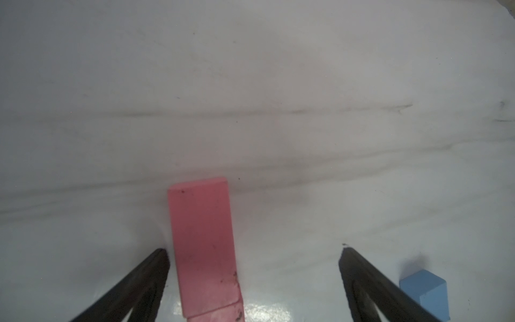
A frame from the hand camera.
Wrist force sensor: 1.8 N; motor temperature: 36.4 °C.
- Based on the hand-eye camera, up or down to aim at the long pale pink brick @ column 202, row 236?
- up
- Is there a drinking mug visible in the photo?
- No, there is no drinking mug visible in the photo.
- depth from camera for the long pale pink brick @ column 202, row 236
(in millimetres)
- roughly 87 millimetres
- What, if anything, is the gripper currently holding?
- Nothing
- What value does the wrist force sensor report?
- The wrist force sensor reports 1.8 N.
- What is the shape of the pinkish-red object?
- The pinkish-red object has a long rectangular shape.
